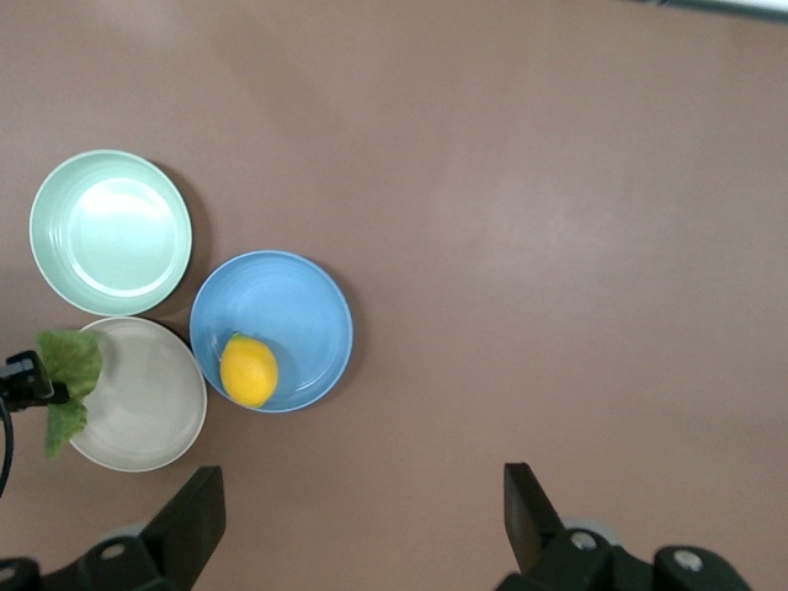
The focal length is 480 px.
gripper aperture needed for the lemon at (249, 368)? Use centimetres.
6.8 centimetres.
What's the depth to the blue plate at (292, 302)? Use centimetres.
58.3 centimetres.
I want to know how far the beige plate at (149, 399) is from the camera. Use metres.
0.607 metres.
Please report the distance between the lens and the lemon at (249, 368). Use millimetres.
535 millimetres.
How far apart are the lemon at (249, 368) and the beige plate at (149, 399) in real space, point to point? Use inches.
6.9 inches.
